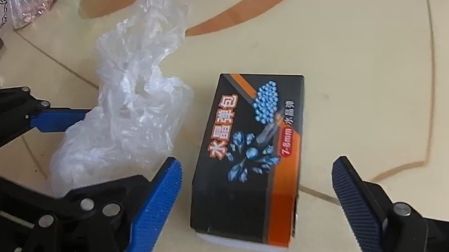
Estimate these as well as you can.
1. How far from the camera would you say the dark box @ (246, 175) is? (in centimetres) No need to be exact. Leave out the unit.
11
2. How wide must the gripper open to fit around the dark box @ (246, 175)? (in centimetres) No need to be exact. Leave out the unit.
5
